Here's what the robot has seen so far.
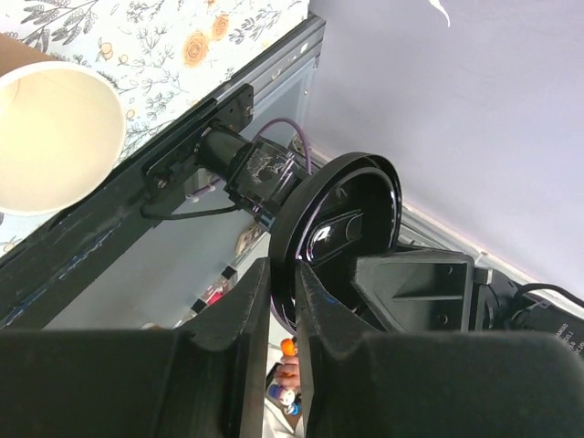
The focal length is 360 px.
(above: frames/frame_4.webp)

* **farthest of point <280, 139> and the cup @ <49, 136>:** point <280, 139>
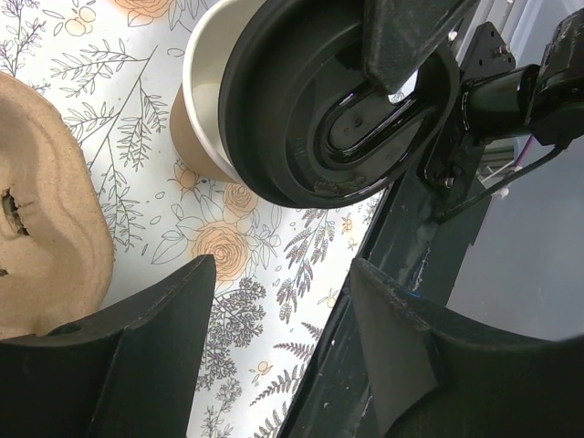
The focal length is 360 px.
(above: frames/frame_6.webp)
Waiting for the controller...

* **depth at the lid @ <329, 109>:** 11.2 centimeters
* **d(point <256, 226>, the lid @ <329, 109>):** 15.1 centimeters
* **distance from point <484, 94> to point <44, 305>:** 37.5 centimeters
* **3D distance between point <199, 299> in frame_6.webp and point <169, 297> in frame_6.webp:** 2.9 centimeters
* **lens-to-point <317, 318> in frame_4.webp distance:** 8.2 centimeters
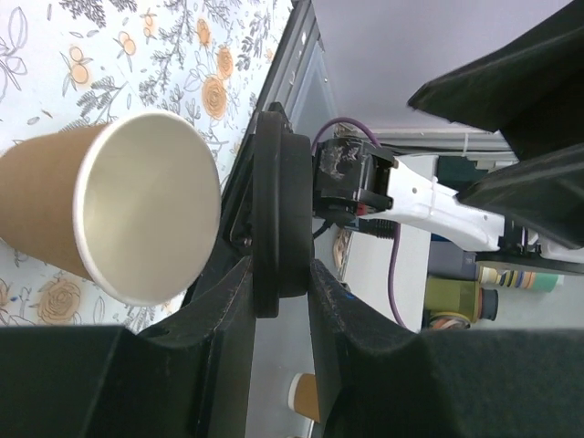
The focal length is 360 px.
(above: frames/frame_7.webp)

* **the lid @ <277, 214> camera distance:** 12.1 centimeters
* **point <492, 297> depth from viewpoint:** 223.3 centimeters
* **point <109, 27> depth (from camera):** 23.2 centimeters
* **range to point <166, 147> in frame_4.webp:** 41.5 centimeters
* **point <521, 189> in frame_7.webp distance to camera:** 13.2 centimeters
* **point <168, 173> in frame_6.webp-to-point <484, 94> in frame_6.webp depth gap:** 11.1 centimeters
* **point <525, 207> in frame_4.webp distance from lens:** 58.9 centimeters
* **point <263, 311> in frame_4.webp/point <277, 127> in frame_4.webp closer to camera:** point <263, 311> in frame_4.webp
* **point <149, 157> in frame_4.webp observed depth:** 40.3 centimeters
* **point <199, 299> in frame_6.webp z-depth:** 12.5 centimeters
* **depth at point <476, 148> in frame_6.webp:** 37.2 centimeters
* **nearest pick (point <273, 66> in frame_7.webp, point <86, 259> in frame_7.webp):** point <86, 259> in frame_7.webp
